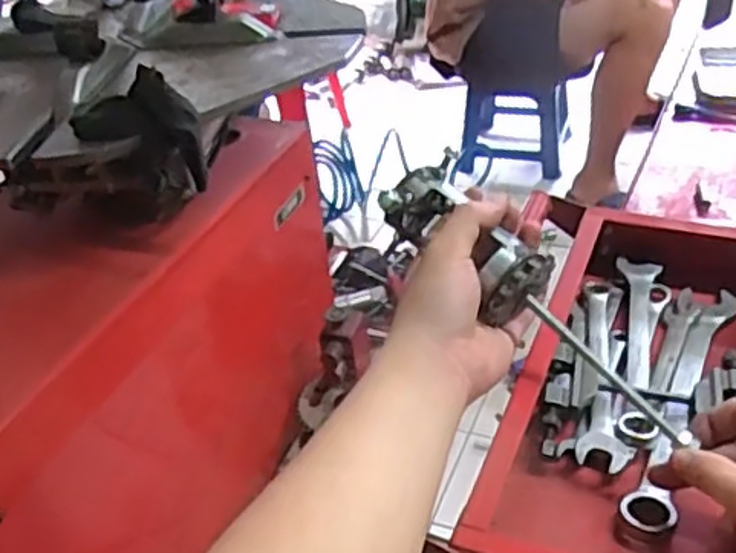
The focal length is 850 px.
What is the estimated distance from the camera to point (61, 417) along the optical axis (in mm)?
905

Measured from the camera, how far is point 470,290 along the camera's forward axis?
51.2 centimetres

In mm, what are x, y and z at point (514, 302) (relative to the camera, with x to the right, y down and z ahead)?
(93, 16, 535)

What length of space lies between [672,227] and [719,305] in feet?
0.241

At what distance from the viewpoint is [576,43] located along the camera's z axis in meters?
1.862

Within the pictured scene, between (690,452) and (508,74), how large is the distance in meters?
1.811

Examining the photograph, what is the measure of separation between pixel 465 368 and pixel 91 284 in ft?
2.395

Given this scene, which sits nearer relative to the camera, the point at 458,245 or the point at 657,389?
the point at 458,245

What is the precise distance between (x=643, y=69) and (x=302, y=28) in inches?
38.26

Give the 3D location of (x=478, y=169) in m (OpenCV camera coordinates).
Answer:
(0.296, -0.287, 2.275)

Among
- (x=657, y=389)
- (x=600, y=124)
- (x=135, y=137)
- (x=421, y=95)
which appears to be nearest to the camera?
(x=657, y=389)

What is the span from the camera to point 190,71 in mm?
1102

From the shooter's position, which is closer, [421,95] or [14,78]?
[14,78]

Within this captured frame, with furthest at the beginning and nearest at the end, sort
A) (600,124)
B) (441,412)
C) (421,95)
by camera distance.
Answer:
(421,95)
(600,124)
(441,412)

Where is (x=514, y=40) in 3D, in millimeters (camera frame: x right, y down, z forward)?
(363, -582, 2094)

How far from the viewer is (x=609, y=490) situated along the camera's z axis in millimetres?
542

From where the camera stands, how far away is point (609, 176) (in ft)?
6.534

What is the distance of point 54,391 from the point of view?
89.4 cm

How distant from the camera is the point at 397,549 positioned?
393 millimetres

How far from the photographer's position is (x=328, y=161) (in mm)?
2206

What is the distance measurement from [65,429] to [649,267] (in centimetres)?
61.7

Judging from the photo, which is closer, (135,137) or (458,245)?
(458,245)

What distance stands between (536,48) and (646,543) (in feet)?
5.790
